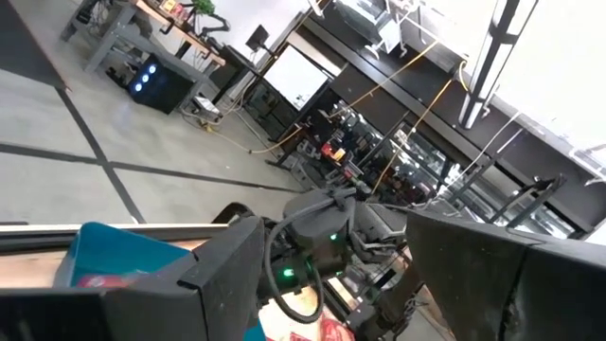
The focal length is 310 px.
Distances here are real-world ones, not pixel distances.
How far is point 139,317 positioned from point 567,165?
172.69 inches

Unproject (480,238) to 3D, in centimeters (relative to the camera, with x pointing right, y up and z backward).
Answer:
(4.1, -1.6, -7.2)

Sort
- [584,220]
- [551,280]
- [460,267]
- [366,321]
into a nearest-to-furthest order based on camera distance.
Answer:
[551,280]
[460,267]
[366,321]
[584,220]

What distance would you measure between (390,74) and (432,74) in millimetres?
505

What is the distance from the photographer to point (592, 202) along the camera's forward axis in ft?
10.522

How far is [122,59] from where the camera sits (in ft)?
8.264

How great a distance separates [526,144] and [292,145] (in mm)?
2722

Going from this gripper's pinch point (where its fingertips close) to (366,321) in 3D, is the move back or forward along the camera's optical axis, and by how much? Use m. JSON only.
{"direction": "forward", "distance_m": 0.628}

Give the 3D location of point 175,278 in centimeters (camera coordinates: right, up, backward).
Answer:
(-2.7, -2.2, -6.3)

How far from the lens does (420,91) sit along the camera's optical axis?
376.2 cm

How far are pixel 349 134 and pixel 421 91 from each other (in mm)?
1031

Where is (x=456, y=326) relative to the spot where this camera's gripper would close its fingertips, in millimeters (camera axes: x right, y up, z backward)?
(28, -20, 33)

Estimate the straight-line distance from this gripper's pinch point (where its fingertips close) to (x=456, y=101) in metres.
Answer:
4.091

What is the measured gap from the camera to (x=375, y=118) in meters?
3.770

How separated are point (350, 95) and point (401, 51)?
2.810 ft

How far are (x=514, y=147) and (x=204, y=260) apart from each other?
4.181 m

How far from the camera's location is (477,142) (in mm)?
3542

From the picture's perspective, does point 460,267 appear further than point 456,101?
No

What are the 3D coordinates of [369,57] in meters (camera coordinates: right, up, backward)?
(0.814, 1.460, -3.891)

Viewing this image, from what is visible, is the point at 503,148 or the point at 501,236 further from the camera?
the point at 503,148

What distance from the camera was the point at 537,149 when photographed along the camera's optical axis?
3427mm

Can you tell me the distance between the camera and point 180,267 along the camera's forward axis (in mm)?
68

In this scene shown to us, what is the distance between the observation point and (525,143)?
11.358 ft

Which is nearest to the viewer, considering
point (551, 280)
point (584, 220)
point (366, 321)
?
point (551, 280)

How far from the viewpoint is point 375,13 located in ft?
11.324

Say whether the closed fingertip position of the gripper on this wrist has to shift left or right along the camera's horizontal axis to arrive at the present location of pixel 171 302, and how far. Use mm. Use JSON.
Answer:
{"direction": "left", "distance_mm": 33}
